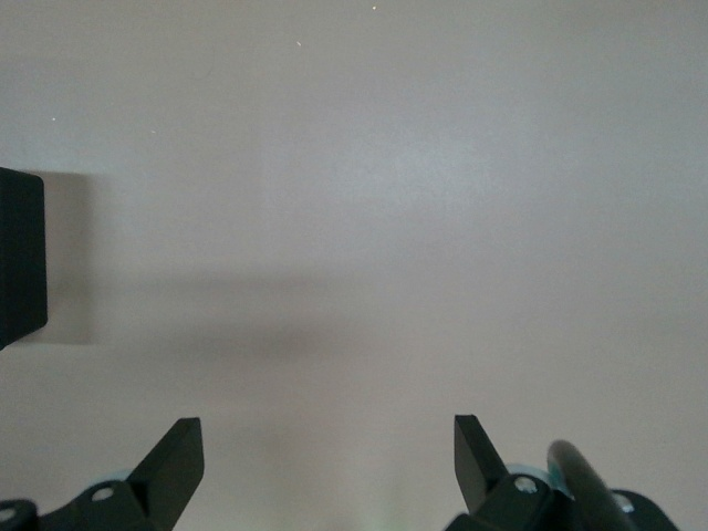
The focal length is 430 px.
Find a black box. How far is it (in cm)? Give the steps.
Position in the image: (23, 246)
Endpoints: (23, 174), (23, 335)
Size in the image = 335 − 174 = 161 px
Actual size ≈ 21.7 cm
Depth = focal length × actual size / size in the image = 430 × 21.7 / 161 = 58.0 cm
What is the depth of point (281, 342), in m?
0.649
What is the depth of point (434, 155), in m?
0.618
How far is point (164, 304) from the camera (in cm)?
63.8
